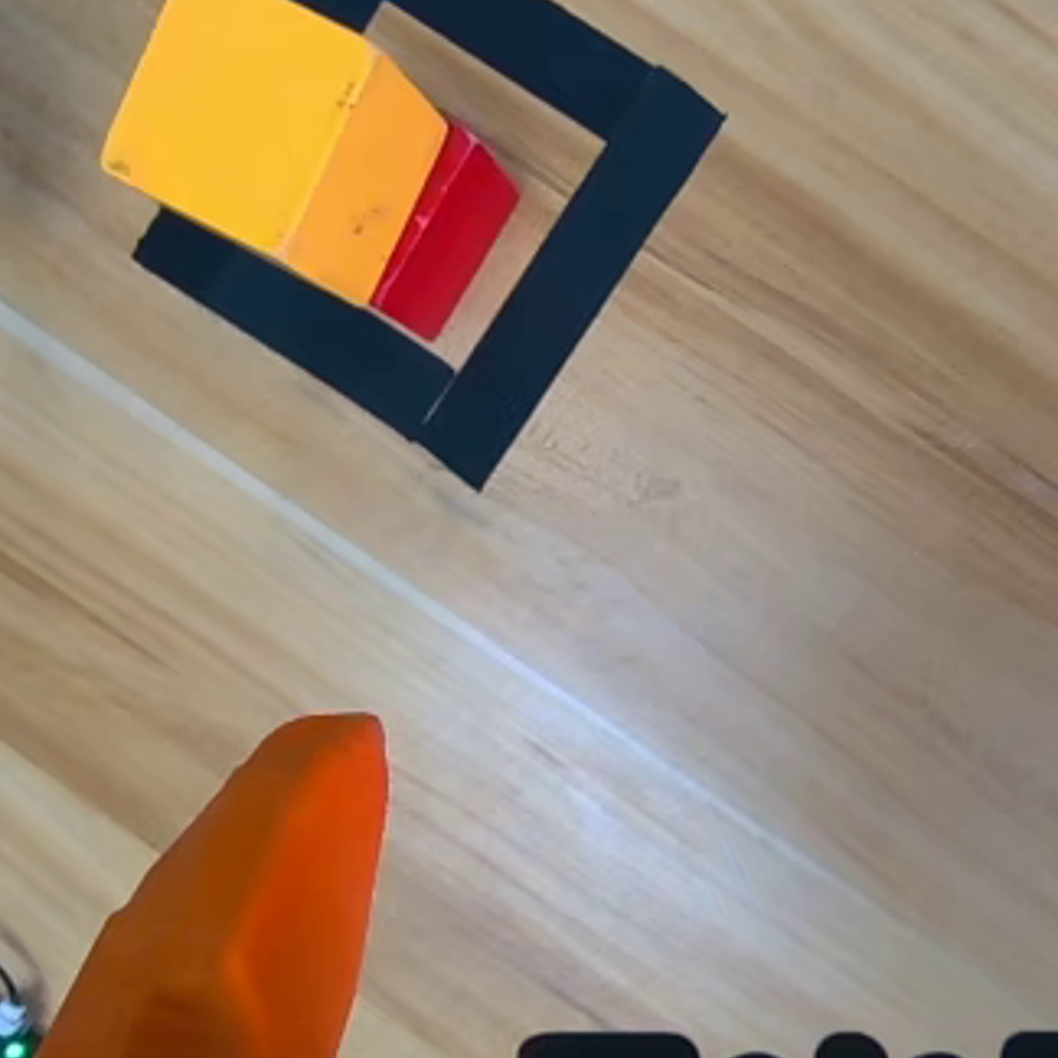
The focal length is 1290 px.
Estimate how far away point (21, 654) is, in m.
0.315
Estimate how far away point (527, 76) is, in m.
0.292
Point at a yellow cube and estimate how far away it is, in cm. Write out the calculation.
Position in the image: (266, 125)
Opposite edges: (225, 237), (332, 24)
Apparent span = sqrt((332 - 225)**2 + (237 - 24)**2) = 238 px
True span ~ 4.0 cm
Depth = focal length * true span / apparent span = 1290 * 4.0 / 238 = 21.7 cm
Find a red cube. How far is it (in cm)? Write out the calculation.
Position in the image: (468, 197)
Opposite edges: (408, 327), (489, 152)
Apparent span = sqrt((489 - 408)**2 + (327 - 152)**2) = 193 px
True span ~ 4.1 cm
Depth = focal length * true span / apparent span = 1290 * 4.1 / 193 = 27.4 cm
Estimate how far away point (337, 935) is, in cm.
12.2
